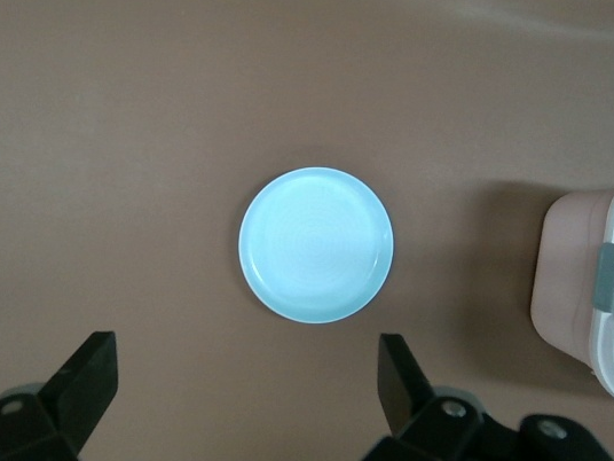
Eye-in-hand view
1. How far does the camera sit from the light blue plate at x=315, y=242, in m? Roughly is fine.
0.55
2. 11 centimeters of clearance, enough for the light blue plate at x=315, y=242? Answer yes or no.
No.
